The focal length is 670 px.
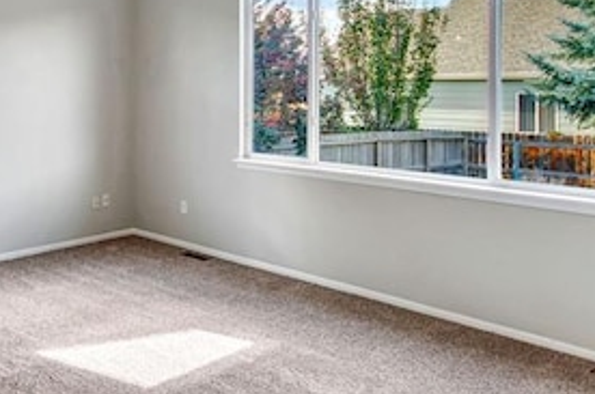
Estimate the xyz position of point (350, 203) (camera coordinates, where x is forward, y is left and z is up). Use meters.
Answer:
(4.78, -0.32, -0.03)

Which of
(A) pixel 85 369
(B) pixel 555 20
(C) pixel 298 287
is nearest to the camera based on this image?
(A) pixel 85 369

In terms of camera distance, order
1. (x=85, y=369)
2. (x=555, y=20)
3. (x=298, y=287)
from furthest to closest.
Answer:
1. (x=298, y=287)
2. (x=555, y=20)
3. (x=85, y=369)

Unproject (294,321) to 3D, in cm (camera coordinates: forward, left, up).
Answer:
(425, 5, -75)

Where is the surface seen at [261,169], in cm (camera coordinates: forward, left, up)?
(519, 29, 22)

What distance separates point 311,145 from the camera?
5.08 metres

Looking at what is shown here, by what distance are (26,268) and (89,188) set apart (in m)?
1.04

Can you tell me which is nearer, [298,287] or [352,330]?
[352,330]

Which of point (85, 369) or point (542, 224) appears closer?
point (85, 369)

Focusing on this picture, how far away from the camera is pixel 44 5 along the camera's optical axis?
512 cm

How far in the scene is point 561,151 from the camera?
13.3 feet

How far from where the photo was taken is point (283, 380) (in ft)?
11.3

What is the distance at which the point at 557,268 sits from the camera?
4037 millimetres

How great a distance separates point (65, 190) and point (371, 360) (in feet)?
10.0

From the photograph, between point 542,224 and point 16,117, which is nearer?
point 542,224

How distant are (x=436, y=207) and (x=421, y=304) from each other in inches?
24.6

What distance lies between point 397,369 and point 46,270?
2.70 metres

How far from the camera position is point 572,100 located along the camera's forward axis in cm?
398

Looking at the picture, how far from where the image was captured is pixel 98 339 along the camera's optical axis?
3.73m

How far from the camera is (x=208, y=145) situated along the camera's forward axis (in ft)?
18.1

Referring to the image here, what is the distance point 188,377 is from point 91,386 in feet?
1.57

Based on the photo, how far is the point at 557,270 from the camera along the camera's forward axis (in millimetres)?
4038

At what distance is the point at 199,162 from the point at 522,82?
2559 millimetres
